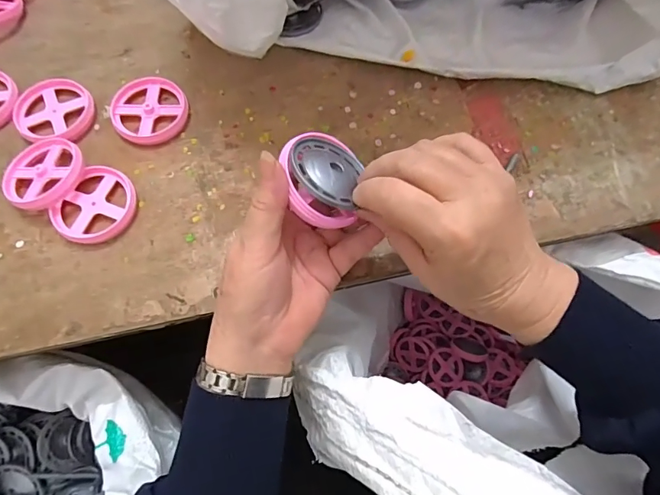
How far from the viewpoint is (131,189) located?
350mm

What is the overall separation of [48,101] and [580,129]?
47.2 cm

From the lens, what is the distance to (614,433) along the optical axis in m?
0.258

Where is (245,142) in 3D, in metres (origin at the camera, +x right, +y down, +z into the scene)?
(-0.073, -0.091, 0.375)

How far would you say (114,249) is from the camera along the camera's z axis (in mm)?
338

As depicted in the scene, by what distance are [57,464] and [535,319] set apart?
48.0cm

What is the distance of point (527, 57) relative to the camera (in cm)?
38.9

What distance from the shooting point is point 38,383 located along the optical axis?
0.373 m

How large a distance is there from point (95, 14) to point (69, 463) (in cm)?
46.0

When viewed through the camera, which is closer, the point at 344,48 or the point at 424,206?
the point at 424,206

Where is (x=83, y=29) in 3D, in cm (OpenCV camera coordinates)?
(-24.3, -21.5, 42.5)

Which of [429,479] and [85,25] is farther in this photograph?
[85,25]

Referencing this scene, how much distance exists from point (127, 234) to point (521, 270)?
11.26 inches

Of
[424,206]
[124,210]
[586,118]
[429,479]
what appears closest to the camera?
[424,206]

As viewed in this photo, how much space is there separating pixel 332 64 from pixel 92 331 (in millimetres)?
305

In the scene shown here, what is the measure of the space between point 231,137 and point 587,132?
31.3 centimetres

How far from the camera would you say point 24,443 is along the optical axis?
0.440 meters

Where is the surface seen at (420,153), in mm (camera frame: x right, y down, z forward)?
(50, -52, 238)

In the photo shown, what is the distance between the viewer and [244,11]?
31.6 cm

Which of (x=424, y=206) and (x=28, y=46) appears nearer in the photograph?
(x=424, y=206)

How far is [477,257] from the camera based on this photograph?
22.3 cm

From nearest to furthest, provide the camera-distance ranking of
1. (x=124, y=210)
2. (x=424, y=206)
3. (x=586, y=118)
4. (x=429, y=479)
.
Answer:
(x=424, y=206)
(x=429, y=479)
(x=124, y=210)
(x=586, y=118)

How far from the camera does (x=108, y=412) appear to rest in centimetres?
36.7
